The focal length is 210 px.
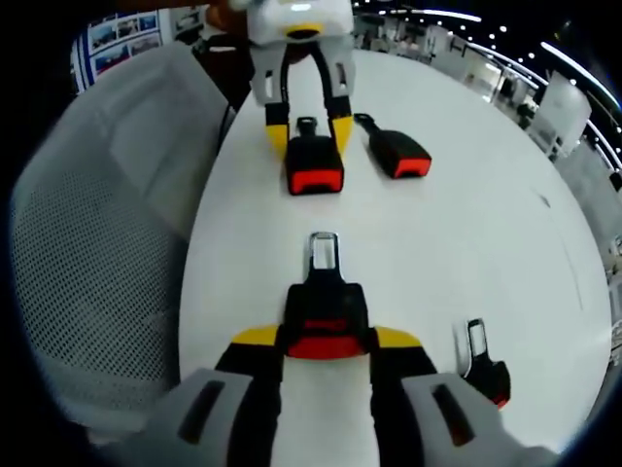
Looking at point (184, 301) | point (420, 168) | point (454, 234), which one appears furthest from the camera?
point (420, 168)

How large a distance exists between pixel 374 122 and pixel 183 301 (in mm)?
321

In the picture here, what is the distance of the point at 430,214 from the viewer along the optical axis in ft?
0.596

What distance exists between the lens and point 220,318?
0.423 ft

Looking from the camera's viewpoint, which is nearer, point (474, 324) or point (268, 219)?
point (474, 324)

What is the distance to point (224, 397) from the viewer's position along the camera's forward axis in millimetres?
45

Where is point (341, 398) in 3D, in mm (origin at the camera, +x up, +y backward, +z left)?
(-104, -103, -16)

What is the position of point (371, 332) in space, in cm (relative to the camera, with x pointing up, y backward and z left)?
(-5.4, -10.7, -3.1)

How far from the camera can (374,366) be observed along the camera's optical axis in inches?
3.03

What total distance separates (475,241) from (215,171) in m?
0.297

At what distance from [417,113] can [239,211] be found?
380 millimetres

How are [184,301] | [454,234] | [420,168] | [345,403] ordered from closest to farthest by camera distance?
[345,403], [184,301], [454,234], [420,168]

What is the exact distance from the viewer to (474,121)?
367 millimetres

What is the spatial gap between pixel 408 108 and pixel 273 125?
31.9 cm

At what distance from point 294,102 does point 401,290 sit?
0.347 metres

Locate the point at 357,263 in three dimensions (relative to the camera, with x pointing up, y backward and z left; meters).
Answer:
(-0.019, -0.155, -0.030)

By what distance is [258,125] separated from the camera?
10.47 inches

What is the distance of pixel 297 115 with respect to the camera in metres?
0.281

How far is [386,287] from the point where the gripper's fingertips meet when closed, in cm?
5.7

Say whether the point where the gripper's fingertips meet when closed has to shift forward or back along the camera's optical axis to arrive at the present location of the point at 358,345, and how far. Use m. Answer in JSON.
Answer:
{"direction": "back", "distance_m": 0.022}

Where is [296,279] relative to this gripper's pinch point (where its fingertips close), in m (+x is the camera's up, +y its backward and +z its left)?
(0.032, -0.022, 0.019)

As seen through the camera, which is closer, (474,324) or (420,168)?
(474,324)

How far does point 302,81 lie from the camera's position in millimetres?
398

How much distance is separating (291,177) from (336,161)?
4.3cm

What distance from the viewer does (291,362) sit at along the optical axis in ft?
0.381

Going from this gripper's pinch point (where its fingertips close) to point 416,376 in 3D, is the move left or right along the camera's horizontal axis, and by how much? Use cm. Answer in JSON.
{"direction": "right", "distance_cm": 3.2}

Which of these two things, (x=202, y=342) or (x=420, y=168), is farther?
(x=420, y=168)
